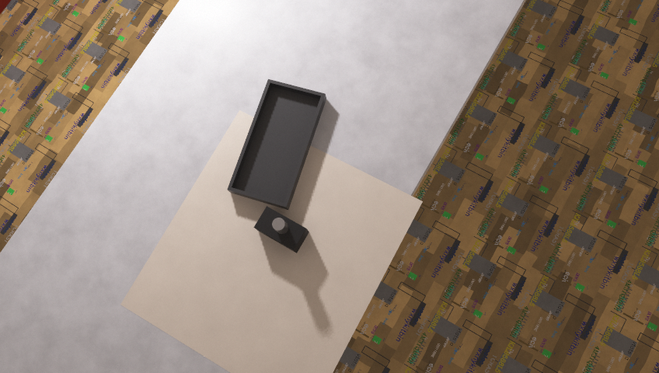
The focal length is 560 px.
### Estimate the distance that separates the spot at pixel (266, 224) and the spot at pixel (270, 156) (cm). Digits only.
14.5

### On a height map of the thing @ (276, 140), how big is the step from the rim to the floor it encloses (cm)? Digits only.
1.8

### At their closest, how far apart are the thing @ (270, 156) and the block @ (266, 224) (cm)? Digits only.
1.0

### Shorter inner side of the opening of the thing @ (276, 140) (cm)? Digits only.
10.7

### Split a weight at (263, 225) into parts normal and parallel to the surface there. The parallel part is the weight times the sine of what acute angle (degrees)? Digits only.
0

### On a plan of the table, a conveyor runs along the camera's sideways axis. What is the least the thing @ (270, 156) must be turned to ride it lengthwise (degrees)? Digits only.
72

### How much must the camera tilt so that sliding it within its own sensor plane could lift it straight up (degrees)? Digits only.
74

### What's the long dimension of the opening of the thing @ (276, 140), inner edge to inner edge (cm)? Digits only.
22.4

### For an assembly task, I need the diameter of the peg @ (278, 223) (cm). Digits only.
2.3

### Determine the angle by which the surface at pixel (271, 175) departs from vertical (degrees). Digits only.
90

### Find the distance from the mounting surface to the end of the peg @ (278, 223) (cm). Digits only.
3.7

